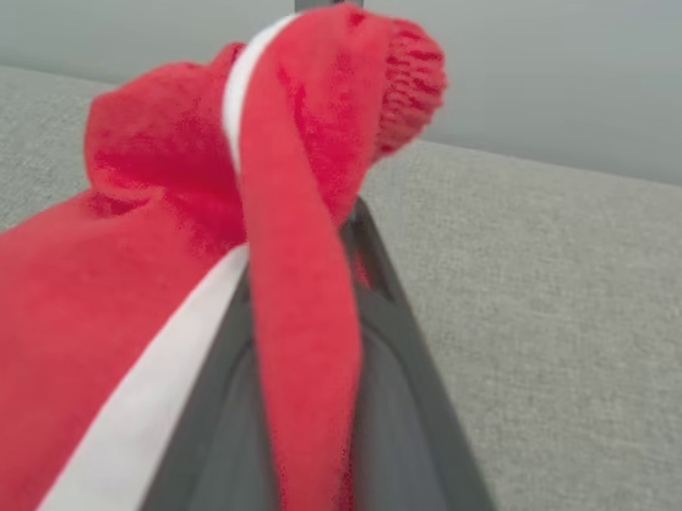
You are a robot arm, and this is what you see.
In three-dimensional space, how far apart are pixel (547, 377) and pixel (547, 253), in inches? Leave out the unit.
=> 2.3
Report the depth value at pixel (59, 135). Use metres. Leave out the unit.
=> 0.283
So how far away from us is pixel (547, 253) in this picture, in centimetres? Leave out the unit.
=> 25.3
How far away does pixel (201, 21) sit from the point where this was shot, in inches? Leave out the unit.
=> 21.5
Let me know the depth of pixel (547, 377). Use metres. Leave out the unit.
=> 0.215
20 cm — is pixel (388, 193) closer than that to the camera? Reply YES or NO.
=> NO
